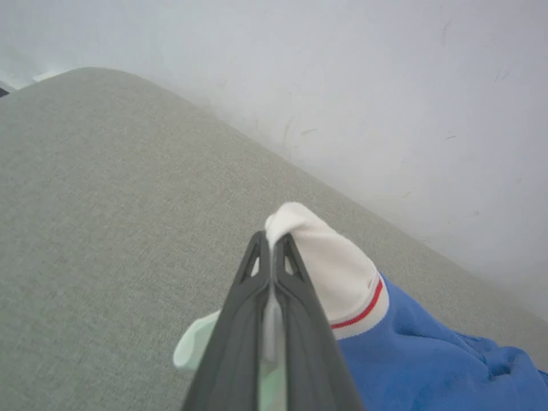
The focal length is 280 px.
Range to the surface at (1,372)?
163mm
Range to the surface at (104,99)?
347mm
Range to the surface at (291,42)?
428mm
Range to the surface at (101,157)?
283mm
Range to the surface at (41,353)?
175mm
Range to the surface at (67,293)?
199mm
